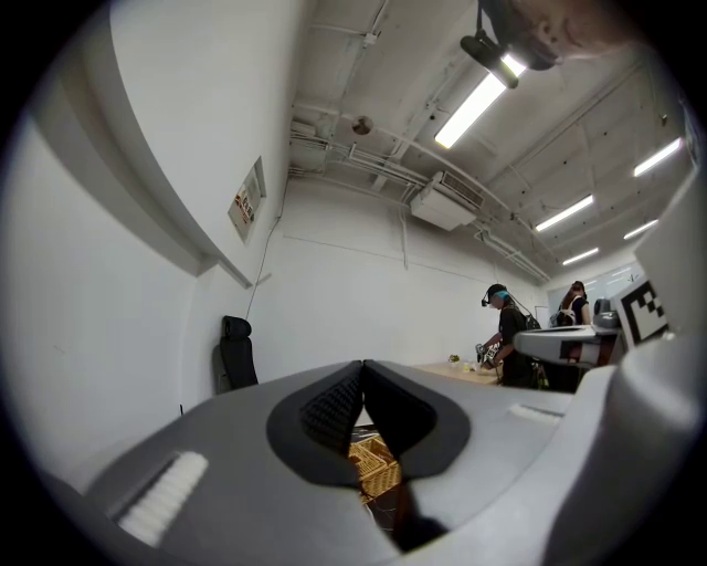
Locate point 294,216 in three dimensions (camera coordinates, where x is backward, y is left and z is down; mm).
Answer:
(-1871, 736, -766)

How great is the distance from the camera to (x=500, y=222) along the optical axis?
2687 millimetres

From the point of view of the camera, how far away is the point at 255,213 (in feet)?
4.084

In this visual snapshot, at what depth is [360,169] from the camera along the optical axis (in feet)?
6.890

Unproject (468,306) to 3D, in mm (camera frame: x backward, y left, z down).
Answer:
(-2392, -1865, 453)

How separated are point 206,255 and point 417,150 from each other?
2.543 metres

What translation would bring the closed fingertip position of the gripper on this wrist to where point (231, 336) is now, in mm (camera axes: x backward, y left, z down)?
(-815, 834, 331)

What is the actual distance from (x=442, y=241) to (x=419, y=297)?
4.077 ft

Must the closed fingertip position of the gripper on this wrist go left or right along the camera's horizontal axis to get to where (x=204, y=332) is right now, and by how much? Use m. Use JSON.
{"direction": "left", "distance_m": 0.880}

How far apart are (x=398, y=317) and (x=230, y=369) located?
1.700 m

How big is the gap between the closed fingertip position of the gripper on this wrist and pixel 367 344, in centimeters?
171.4

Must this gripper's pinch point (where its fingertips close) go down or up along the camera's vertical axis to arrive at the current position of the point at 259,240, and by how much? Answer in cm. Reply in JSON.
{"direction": "up", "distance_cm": 40.8}

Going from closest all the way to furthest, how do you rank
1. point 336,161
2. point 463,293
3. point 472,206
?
1. point 336,161
2. point 472,206
3. point 463,293

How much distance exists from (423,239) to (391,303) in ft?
4.122

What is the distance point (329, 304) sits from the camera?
5.612 feet

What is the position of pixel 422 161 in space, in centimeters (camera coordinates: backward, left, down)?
(-196.0, -95.0, -165.9)

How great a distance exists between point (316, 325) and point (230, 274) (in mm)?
914

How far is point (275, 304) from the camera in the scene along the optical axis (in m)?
1.531

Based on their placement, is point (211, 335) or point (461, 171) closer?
point (211, 335)

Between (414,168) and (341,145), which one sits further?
(414,168)

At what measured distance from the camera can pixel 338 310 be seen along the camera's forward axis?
1722 mm

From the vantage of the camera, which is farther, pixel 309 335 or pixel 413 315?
pixel 413 315

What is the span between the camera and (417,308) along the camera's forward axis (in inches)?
80.30

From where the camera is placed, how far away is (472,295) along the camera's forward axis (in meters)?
2.504

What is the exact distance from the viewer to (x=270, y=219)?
1.564m

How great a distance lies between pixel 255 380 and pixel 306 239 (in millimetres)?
1507

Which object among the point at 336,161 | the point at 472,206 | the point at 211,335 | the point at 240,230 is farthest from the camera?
the point at 472,206
